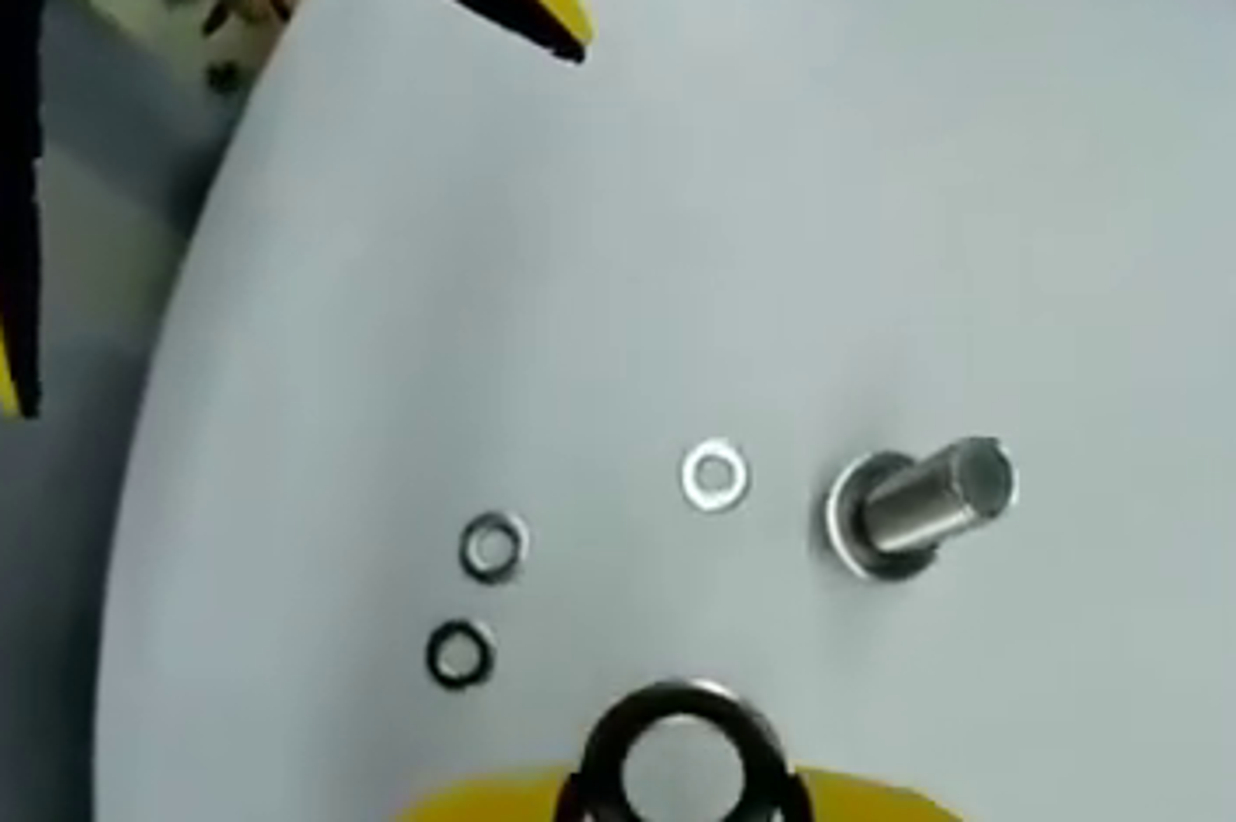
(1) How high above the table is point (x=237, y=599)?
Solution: It's 0.0 in up.
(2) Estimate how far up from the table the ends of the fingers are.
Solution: The drop is 2.5 in.
